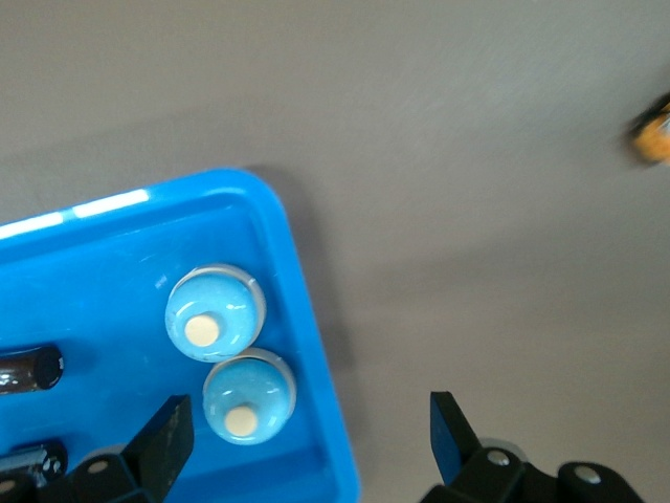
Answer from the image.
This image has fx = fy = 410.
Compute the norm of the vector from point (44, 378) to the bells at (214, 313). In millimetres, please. 126
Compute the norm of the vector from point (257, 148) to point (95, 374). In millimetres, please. 198
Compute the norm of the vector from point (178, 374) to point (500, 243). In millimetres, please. 247
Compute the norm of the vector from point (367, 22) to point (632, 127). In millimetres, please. 187
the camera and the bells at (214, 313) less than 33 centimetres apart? Yep.
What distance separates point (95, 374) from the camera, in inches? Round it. 11
